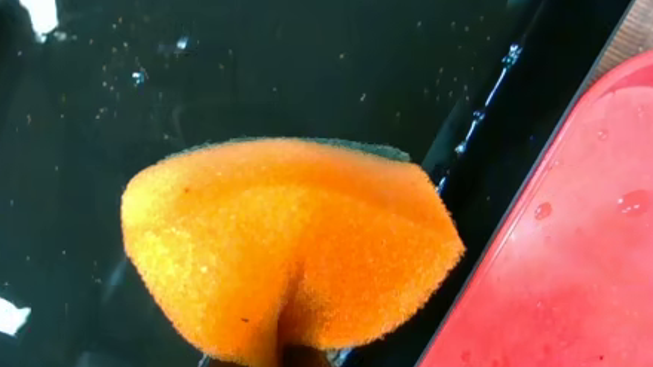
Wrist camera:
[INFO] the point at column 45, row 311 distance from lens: 16.7 cm
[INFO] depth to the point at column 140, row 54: 15.7 cm
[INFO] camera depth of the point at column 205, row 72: 16.4 cm
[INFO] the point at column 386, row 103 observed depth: 18.4 cm
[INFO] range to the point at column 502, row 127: 18.1 cm
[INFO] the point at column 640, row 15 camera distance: 20.7 cm
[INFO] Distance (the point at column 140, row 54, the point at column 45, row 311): 10.1 cm
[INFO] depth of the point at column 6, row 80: 14.7 cm
